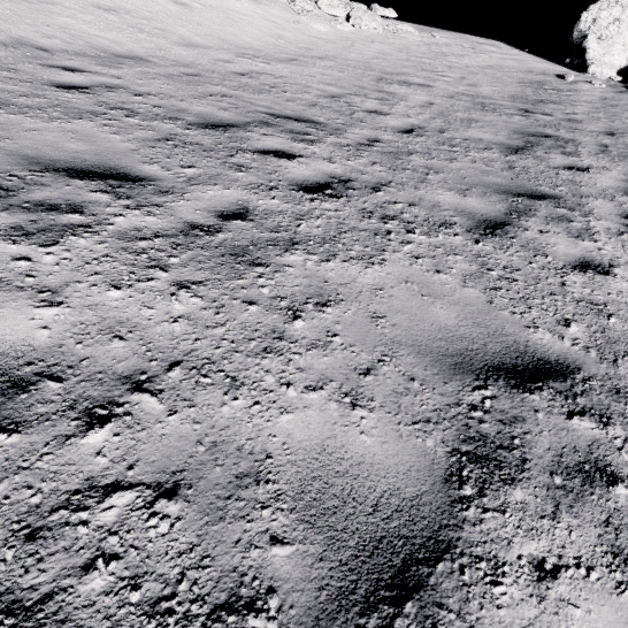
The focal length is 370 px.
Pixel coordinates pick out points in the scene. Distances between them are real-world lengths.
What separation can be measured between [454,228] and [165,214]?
3.15 meters

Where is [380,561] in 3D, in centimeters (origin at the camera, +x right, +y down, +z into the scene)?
(27, 102, 152)

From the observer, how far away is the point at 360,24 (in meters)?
15.4

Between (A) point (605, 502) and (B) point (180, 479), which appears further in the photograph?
(A) point (605, 502)

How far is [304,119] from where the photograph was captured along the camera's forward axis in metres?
6.69

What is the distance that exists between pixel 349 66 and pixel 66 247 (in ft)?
37.1

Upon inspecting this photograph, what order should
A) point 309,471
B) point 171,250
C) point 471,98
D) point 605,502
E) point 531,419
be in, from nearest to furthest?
1. point 309,471
2. point 605,502
3. point 531,419
4. point 171,250
5. point 471,98

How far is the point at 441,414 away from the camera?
216 centimetres

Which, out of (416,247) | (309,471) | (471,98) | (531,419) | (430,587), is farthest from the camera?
(471,98)

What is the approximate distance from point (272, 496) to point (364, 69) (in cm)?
1260

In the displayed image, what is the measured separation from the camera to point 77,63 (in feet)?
21.0

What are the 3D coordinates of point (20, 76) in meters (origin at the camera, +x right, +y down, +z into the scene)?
(-4.24, -3.42, 5.30)

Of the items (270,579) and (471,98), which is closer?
(270,579)

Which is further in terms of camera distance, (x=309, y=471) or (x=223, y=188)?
(x=223, y=188)

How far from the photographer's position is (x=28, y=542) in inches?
53.9

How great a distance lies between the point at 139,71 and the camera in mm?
6861

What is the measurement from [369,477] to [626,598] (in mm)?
1170

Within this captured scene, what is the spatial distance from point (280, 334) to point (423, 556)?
1.43 m

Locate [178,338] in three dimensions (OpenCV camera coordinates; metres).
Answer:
(-0.83, 0.15, 2.26)

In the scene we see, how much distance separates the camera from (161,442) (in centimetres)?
174

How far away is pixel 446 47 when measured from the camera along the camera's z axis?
15.2 meters

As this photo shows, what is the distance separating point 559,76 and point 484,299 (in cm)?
1591

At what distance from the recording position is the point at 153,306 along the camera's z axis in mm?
2430
